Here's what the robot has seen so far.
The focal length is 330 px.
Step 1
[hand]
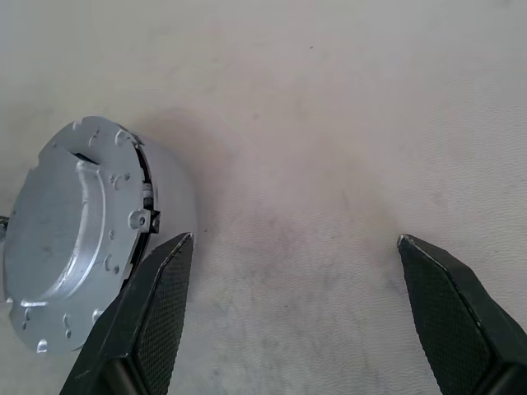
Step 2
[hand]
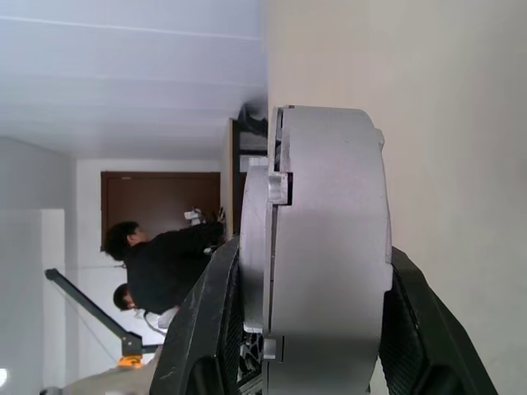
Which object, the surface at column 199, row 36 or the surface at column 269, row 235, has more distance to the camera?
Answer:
The surface at column 199, row 36
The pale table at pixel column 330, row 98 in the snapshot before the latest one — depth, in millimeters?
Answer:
About 128 mm
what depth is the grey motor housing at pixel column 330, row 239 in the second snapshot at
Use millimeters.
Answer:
About 69 mm
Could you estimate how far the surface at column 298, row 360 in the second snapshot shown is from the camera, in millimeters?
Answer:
About 71 mm
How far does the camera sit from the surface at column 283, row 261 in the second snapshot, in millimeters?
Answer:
About 69 mm
